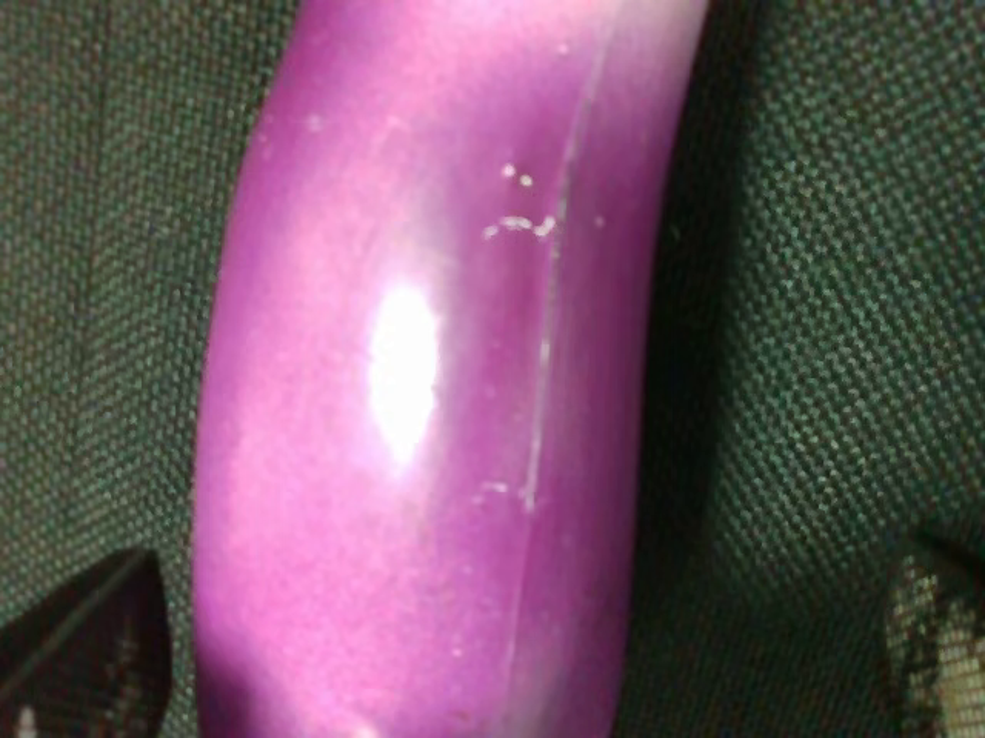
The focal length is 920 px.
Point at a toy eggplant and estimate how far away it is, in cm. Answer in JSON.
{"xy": [422, 385], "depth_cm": 7.9}
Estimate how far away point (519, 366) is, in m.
0.079
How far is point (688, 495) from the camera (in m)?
0.127
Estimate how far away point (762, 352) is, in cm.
12.1
